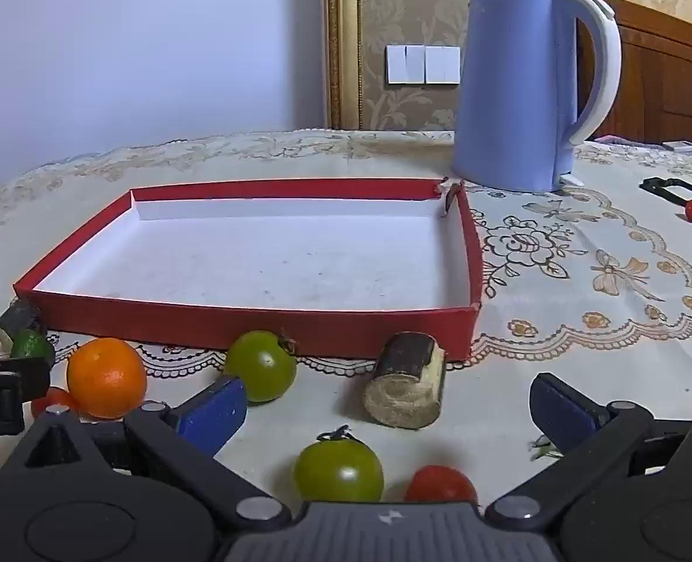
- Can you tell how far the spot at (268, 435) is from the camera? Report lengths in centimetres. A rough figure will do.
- 19 cm
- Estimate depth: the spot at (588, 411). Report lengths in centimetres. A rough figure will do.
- 9 cm
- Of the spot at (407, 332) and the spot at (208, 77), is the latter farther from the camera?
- yes
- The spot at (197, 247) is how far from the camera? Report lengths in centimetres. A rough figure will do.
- 35 cm
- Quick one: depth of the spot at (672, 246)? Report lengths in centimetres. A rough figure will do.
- 32 cm
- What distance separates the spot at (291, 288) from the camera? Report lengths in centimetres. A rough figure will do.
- 29 cm
